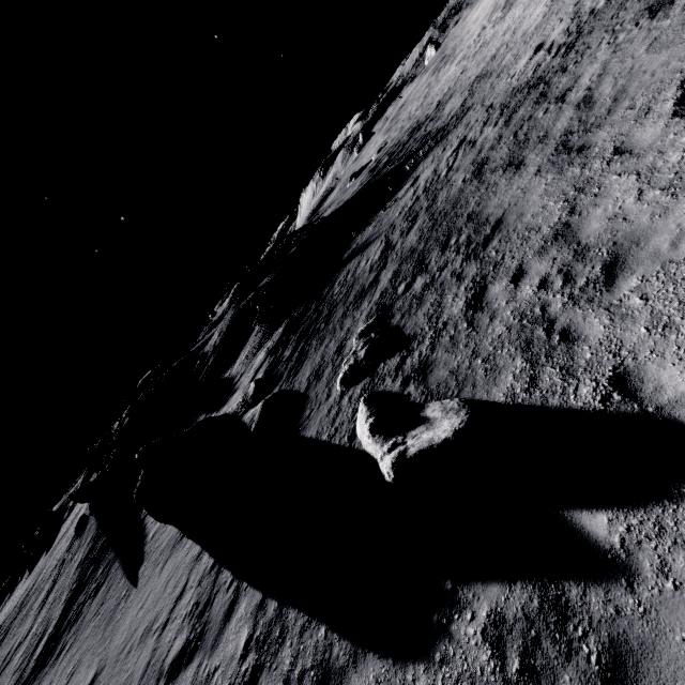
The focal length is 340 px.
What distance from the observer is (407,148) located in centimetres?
2884

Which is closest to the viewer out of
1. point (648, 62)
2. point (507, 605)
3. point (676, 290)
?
point (507, 605)

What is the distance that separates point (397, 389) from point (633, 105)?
847cm

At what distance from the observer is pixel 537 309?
21.5 feet

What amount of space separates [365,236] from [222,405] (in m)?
13.5

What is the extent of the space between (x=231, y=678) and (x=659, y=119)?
1424cm

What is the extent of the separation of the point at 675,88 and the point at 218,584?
626 inches

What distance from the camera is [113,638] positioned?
1306 centimetres

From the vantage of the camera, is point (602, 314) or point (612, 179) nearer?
point (602, 314)

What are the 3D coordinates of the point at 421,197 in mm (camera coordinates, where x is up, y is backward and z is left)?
(7013, -16562, -3804)

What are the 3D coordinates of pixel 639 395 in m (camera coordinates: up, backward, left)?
(-0.67, -4.35, -3.77)

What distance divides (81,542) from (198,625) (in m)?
27.8

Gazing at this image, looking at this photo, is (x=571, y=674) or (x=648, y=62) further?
(x=648, y=62)

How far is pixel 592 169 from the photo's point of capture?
303 inches

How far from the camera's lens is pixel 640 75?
827 cm

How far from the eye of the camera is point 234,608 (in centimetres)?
827

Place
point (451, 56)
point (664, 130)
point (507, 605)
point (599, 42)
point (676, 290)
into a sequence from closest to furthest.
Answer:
1. point (507, 605)
2. point (676, 290)
3. point (664, 130)
4. point (599, 42)
5. point (451, 56)

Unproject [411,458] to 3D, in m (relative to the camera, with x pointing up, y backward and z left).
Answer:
(-2.02, -5.96, -1.20)

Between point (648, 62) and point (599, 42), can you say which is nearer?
point (648, 62)

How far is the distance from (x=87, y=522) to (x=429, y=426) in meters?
37.1

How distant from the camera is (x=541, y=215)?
8.20 meters

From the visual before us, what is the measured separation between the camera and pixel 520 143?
448 inches

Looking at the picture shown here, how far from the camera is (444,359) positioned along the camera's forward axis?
25.6ft
